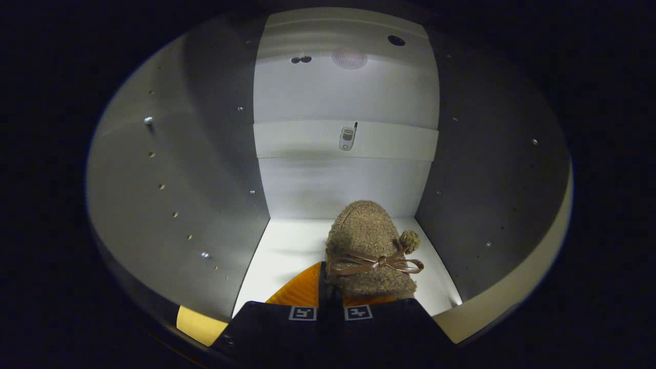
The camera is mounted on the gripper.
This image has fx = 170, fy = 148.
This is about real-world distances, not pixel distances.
Prompt: Checking: how far is the spot at pixel (224, 201) from the spot at pixel (457, 245)?
Response: Around 0.358 metres

Prompt: Of the spot at pixel (214, 136) and the spot at pixel (224, 201), which is a longer way from the camera?
Response: The spot at pixel (224, 201)

Prompt: Looking at this photo, would you say the spot at pixel (392, 127) is nearer to the camera than the spot at pixel (474, 197)? Return a boolean.
Response: False

Prompt: What's the 3D distance the spot at pixel (214, 136) to the spot at pixel (408, 175)?
Response: Around 0.334 metres

Prompt: the depth at the spot at pixel (408, 175)?
Response: Around 0.310 metres

